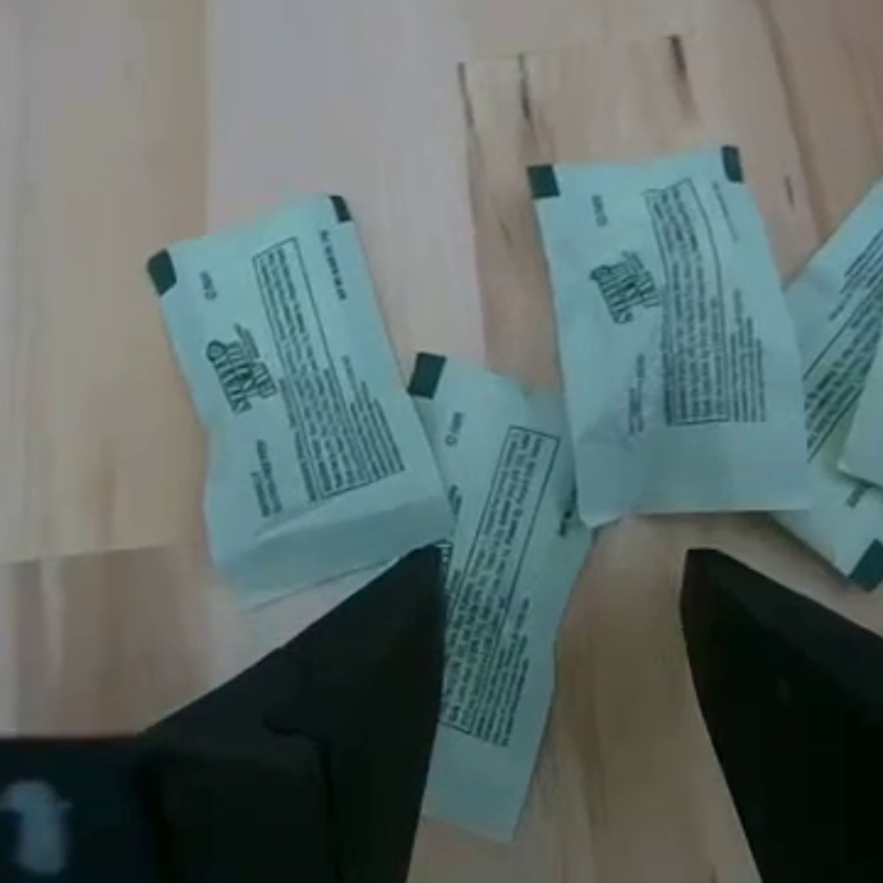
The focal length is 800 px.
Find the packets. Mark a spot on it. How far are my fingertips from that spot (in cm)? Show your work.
Where the fingertips would meet: pixel (570, 590), depth ≈ 11.0 cm
Packets: pixel (651, 332), depth ≈ 11.5 cm
Ahead = object depth − fingertip depth = 11.5 − 11.0 = 0.5 cm
Right of the fingertips ≈ 1.2 cm
Down from the fingertips ≈ -3.6 cm
Straight-line distance = √(ahead² + right² + down²) = √(0.5² + 1.2² + (-3.6)²) = 3.8 cm
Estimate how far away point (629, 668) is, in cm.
10.6
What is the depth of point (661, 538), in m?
0.110
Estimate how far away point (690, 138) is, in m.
0.127
